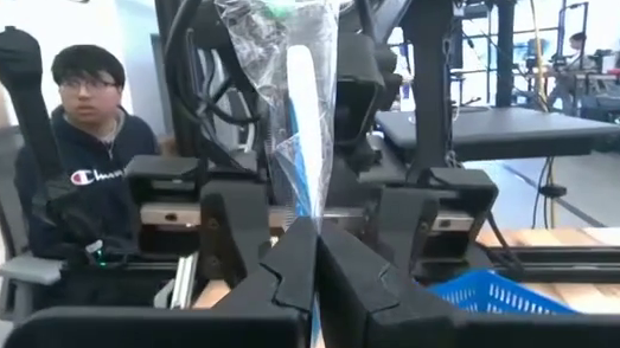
What depth would a depth sensor at the camera report for point (85, 15)? In m, please. -> 3.86 m.
Is the separation between point (326, 327) and the camera under 0.038 m? -> No.
how far between point (326, 327) and point (158, 178)
In m, please. -> 0.12 m.
camera to point (549, 136) distance pls
In m, please. -> 0.86 m.
Which of these is closer to the viewer: point (158, 178) or point (593, 194)? -> Point (158, 178).
